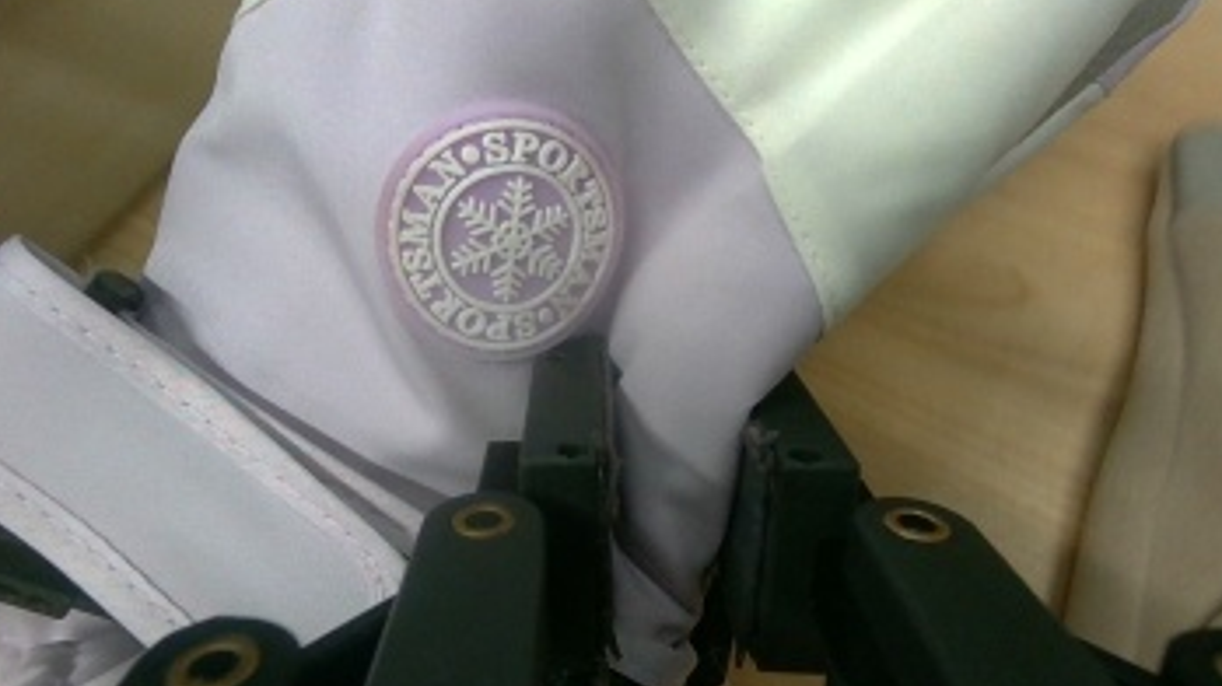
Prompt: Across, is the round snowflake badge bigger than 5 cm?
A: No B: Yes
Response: A

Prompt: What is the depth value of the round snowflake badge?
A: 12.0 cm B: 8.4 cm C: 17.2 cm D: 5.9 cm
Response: B

